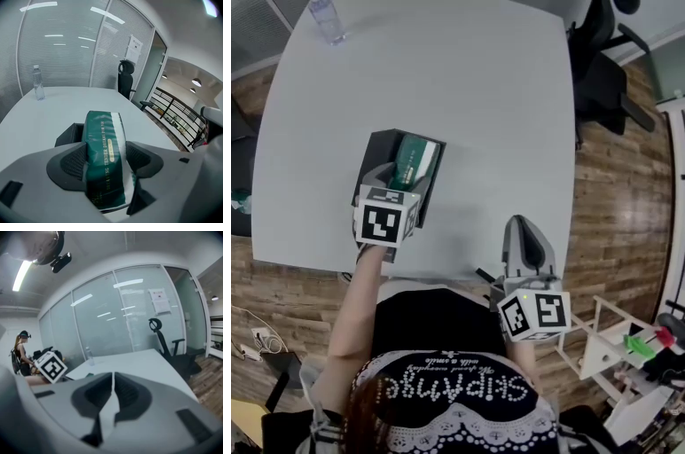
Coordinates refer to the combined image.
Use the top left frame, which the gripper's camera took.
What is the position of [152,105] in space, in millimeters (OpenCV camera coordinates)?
(627, -88, 925)

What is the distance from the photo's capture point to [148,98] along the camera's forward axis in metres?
2.168

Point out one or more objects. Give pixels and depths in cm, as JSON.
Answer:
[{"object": "green tissue pack", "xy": [103, 143], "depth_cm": 8.6}]

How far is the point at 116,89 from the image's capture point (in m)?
1.303

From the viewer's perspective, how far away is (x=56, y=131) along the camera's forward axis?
20.9 centimetres

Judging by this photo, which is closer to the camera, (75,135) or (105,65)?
(75,135)

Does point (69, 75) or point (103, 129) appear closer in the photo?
point (103, 129)

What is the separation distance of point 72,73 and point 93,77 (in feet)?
1.063

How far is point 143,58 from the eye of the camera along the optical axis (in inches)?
43.66

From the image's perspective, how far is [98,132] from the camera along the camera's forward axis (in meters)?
0.095

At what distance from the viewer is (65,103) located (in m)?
0.369

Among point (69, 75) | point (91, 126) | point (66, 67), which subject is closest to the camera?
point (91, 126)

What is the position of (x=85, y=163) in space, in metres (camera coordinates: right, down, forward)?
(-0.034, 0.072, 0.072)

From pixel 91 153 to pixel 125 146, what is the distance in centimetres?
5.0

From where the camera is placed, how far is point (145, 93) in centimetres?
207.6

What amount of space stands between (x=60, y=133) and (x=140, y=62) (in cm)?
168.7

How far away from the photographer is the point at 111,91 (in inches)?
31.54

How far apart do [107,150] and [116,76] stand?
1241 mm
